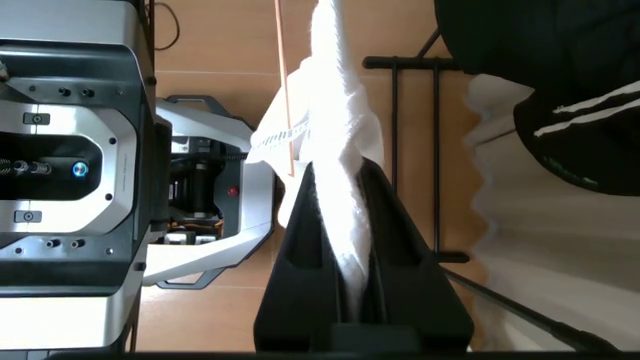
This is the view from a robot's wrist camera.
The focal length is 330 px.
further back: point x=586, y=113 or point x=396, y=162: point x=396, y=162
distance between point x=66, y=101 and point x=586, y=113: 61.6 cm
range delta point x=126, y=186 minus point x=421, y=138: -85.2 cm
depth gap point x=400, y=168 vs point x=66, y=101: 84.4 cm
